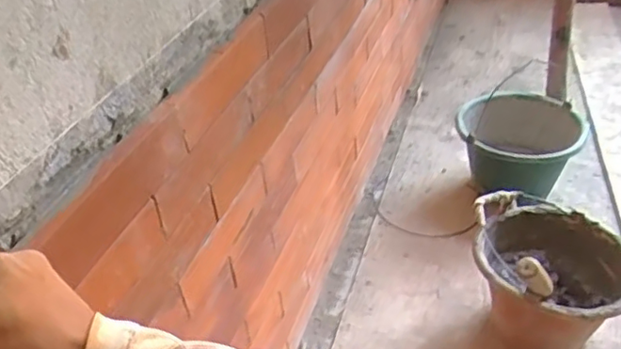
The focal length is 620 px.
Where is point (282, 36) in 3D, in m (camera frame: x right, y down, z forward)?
(-0.039, -0.193, 0.866)

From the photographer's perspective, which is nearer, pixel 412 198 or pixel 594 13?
pixel 412 198

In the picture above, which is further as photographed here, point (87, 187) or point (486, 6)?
point (486, 6)

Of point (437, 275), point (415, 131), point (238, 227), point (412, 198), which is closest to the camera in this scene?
point (238, 227)

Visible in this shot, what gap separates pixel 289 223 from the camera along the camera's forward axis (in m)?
1.019

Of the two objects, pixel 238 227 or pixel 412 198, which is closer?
pixel 238 227

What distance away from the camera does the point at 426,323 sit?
3.785ft

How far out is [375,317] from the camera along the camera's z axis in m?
1.165

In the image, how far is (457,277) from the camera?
48.11 inches

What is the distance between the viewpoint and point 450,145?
5.267ft

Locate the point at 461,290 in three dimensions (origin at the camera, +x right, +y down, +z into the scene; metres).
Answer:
(0.291, 0.223, 1.198)

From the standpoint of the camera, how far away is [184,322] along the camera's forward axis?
0.713 metres

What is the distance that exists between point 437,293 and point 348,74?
464 millimetres

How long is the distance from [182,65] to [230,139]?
0.123 m

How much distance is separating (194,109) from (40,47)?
20.1 centimetres

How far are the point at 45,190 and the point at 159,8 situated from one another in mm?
221

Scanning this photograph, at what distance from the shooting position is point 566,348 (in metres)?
1.032

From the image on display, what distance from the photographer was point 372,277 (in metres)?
1.244

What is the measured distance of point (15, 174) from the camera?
476 mm

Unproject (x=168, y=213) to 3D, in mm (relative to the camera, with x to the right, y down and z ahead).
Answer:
(-146, 40, 642)

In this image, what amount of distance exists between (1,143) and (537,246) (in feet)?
2.965

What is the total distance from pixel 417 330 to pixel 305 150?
0.399 meters

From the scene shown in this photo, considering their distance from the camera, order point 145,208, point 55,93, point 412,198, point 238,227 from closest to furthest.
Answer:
point 55,93, point 145,208, point 238,227, point 412,198
